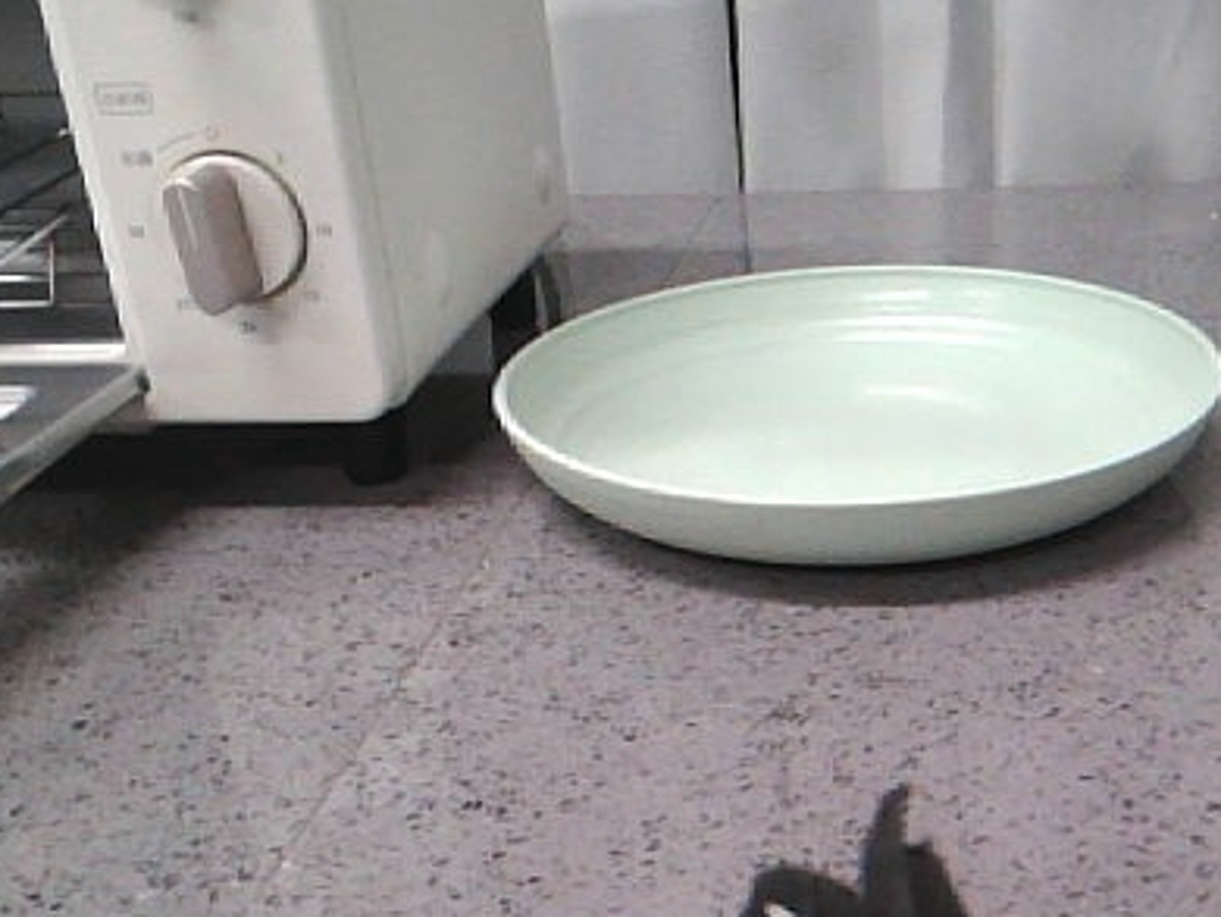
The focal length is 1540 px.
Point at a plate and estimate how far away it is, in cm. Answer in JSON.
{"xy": [828, 414], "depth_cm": 45.6}
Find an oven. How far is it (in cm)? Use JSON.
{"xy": [258, 170], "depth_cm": 36.9}
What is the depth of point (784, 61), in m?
0.726
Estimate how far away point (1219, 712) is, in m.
0.307
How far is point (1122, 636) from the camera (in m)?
0.337
